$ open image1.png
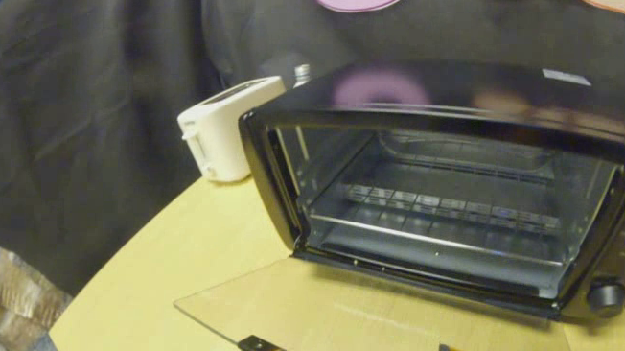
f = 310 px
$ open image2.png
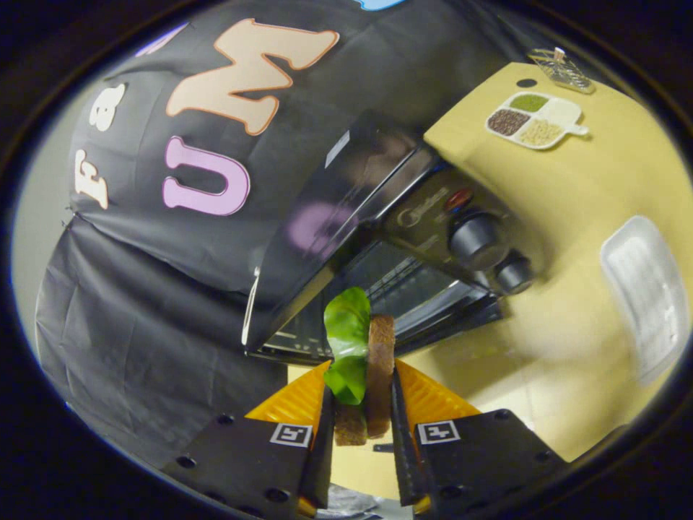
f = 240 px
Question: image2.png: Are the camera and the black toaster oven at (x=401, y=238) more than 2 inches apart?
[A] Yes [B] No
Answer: [A] Yes

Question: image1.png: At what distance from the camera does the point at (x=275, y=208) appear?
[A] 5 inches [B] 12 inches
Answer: [B] 12 inches

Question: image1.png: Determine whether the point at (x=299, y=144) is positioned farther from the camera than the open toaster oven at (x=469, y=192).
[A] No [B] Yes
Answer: [A] No

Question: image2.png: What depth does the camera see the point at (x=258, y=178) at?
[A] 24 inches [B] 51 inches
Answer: [A] 24 inches

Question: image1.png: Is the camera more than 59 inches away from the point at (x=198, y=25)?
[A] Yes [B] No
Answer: [B] No

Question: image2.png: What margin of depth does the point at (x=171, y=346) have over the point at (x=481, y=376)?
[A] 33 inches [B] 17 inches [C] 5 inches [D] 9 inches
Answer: [B] 17 inches

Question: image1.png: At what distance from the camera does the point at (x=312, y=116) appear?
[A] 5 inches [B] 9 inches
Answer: [B] 9 inches

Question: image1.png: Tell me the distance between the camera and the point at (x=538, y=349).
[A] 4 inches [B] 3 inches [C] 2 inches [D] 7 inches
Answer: [D] 7 inches

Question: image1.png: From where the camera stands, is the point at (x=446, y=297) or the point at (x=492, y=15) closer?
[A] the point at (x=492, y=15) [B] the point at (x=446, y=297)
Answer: [B] the point at (x=446, y=297)

